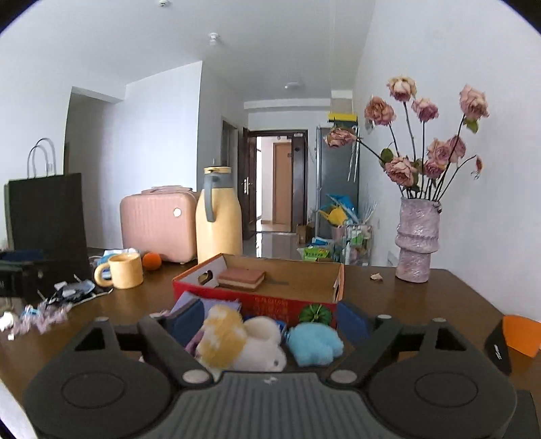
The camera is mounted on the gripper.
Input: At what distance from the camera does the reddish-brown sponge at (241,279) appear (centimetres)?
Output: 61 cm
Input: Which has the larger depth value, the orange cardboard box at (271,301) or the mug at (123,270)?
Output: the mug
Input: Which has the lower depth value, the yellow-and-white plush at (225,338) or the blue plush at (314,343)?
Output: the yellow-and-white plush
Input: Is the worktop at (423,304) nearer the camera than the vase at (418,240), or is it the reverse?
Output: the worktop
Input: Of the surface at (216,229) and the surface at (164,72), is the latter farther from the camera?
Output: yes
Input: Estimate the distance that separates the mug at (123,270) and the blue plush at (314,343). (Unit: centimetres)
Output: 51 cm
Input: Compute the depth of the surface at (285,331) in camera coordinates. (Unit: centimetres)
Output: 41 cm
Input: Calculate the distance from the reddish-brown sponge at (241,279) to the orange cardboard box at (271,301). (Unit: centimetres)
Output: 20 cm
